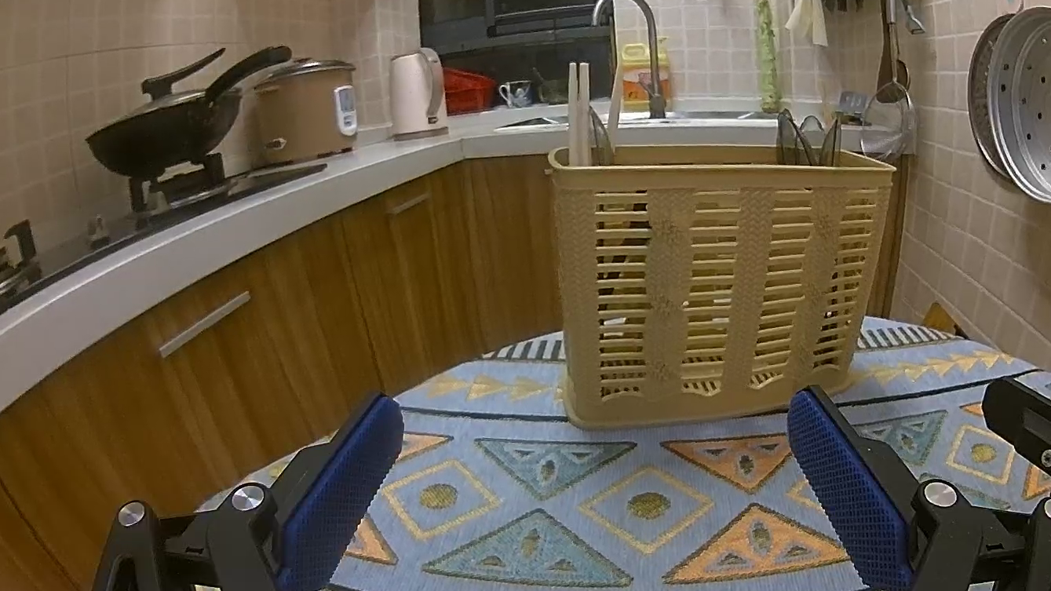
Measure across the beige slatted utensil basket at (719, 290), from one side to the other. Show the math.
Physical size ≈ 16.3 cm
Edge pixels: (718, 146), (735, 416)
Size in the image = √((735 - 718)² + (416 - 146)²) = 271 px
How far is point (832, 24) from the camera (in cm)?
118.1
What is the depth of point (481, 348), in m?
1.211
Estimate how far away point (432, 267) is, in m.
0.941
